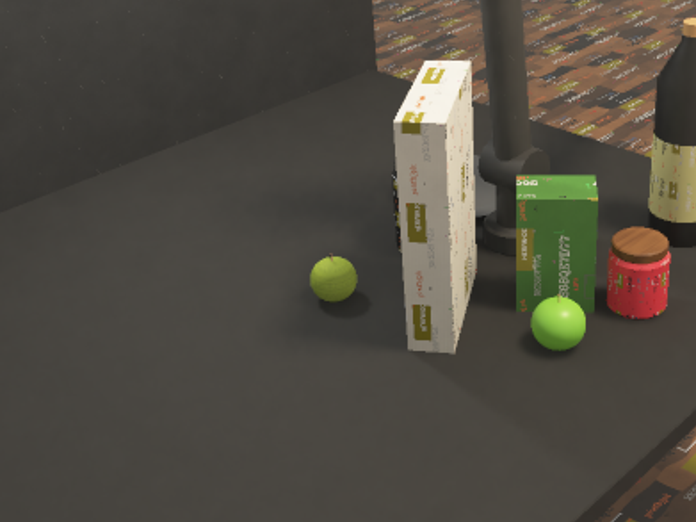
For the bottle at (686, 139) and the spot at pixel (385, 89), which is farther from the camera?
The spot at pixel (385, 89).
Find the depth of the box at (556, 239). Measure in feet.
4.1 ft.
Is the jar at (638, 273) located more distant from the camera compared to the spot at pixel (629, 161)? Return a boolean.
False
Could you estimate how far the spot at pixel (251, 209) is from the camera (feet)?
5.3 ft.
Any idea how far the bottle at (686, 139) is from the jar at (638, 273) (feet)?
0.7 ft.
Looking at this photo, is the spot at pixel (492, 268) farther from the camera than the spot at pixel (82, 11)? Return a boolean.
False
